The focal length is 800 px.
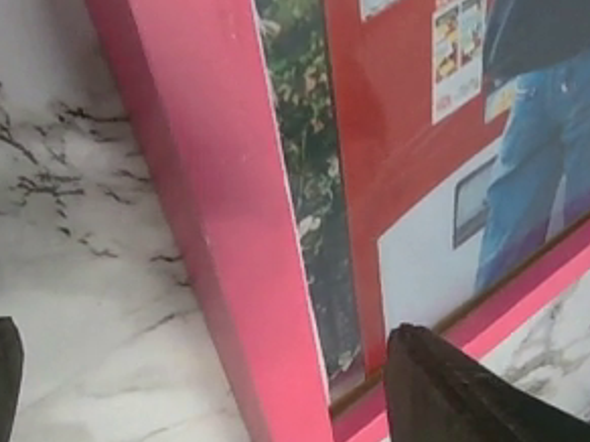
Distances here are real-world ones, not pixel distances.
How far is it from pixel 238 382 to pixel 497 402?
12.4 centimetres

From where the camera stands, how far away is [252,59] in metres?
0.14

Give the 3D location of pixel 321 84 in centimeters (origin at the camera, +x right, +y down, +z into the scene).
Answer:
(0.5, -3.0, 17.4)

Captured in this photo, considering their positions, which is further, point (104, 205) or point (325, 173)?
point (325, 173)

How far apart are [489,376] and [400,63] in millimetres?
94

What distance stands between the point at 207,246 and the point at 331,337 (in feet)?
0.29

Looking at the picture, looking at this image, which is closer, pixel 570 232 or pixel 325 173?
pixel 325 173

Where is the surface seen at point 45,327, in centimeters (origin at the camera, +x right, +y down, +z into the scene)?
(-5.5, 2.3, 17.0)

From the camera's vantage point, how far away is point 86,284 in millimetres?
171

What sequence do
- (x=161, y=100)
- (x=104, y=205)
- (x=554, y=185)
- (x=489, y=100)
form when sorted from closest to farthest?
(x=161, y=100) → (x=104, y=205) → (x=489, y=100) → (x=554, y=185)

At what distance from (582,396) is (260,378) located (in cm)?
39.5

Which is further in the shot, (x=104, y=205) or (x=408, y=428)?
(x=104, y=205)

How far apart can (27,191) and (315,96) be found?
65mm

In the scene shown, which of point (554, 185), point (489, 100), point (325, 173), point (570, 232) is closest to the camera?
point (325, 173)

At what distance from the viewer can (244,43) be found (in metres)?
0.13

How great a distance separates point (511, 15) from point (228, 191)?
9.8 centimetres

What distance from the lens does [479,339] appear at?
0.958 ft

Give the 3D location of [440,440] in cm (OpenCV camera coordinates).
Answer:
(2.0, 3.1, 11.2)

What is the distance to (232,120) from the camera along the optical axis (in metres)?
0.14

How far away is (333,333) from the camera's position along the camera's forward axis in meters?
0.24

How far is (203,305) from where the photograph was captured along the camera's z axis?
0.20m

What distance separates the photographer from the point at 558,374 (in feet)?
1.52

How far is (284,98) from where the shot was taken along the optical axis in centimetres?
16.9
